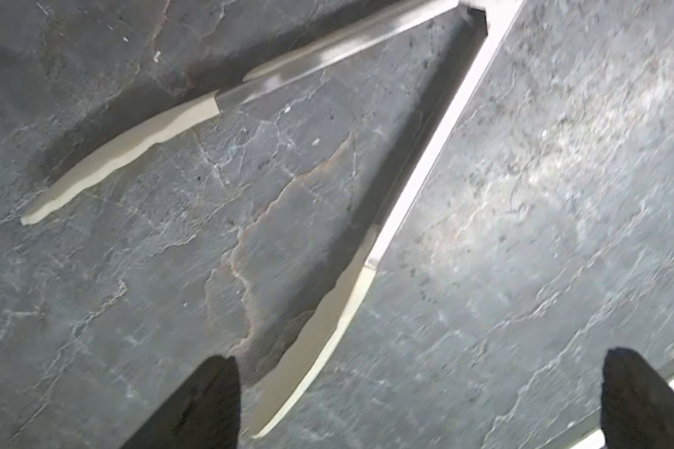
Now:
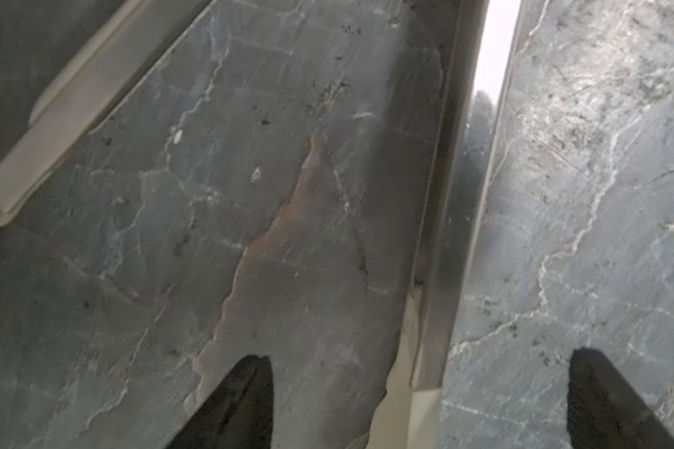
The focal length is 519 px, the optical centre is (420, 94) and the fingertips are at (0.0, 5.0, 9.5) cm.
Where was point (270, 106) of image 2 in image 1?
[337, 111]
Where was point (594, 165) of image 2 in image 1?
[476, 195]
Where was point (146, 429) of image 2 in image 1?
[193, 264]
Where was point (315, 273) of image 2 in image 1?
[324, 203]
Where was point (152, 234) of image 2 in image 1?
[251, 153]
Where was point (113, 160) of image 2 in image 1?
[250, 109]
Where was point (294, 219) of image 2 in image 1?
[325, 171]
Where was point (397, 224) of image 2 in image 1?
[374, 192]
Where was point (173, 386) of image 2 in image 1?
[221, 242]
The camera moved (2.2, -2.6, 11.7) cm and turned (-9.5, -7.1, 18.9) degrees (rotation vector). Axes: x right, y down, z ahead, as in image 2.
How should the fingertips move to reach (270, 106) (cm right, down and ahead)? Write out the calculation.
In image 1: (337, 111)
Lens distortion: small
Corrected for the turn = (337, 111) rotated by (9.5, 7.1, -18.9) degrees = (397, 42)
Shift in x = 397 - 270 = 127 px
Pixels from centre = 397 - 420 = -23 px
Depth = (focal length * move right - pixels from centre * move ahead) / shift = (519 * 2.2 - (-23) * 11.7) / 127 = (1141.8 - (-269.1)) / 127 = 1410.9 / 127 = 11.1 cm
Right of the camera = (x - centre x) * depth / focal length = (270 - 420) * 11.1 / 519 = -3.2 cm
Down from the camera = (y - centre y) * depth / focal length = (106 - 94) * 11.1 / 519 = 0.3 cm
From the fingertips = (right, down, depth) - fingertips = (-3.2, 0.3, 11.1) - (0.0, 5.0, 9.5) = (-3.2, -4.7, 1.6) cm
Between the fingers? no
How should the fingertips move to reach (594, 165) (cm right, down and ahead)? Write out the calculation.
In image 1: (476, 195)
Lens distortion: small, but non-square pixels can throw off triangulation
Estimated depth: about 11.8 cm
Right of the camera = (x - centre x) * depth / focal length = (594 - 420) * 11.8 / 519 = 4.0 cm
Down from the camera = (y - centre y) * depth / focal length = (165 - 94) * 11.8 / 519 = 1.6 cm
From the fingertips = (right, down, depth) - fingertips = (4.0, 1.6, 11.8) - (0.0, 5.0, 9.5) = (4.0, -3.4, 2.3) cm
Between the fingers? no
